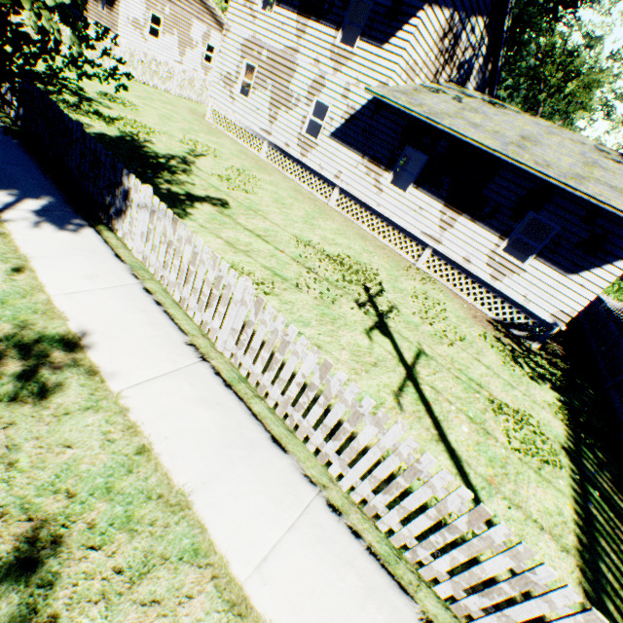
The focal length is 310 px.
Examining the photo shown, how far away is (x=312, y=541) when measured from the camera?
10.1 feet

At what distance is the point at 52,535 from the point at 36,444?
0.80 metres

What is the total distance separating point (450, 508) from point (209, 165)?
40.7 feet

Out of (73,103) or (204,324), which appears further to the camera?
(73,103)

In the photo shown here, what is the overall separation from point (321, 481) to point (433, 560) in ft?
4.38

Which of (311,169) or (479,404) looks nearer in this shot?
(479,404)

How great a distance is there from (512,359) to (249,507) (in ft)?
29.7

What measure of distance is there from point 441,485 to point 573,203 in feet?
35.1

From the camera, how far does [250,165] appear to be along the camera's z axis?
1423 centimetres

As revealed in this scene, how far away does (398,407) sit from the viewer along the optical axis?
17.7 ft

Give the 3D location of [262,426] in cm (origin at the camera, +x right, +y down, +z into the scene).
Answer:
(-61, 142, 384)

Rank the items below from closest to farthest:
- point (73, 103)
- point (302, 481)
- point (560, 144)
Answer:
point (302, 481)
point (73, 103)
point (560, 144)

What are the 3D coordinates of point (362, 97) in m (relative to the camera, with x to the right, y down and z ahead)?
(2.07, -8.64, 12.60)

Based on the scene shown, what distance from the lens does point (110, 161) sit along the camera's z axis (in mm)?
5312

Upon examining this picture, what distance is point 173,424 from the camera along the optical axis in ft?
11.2

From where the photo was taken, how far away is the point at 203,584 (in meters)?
2.50

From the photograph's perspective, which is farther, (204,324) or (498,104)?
(498,104)

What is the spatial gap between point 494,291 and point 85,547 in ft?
41.3

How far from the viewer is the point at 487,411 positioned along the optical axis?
6488 mm

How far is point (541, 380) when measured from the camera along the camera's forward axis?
29.6 feet

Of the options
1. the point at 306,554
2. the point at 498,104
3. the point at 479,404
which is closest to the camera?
the point at 306,554

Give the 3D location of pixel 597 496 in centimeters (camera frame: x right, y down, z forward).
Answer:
(531, 345, 579)

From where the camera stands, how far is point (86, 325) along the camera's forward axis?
3.91 m
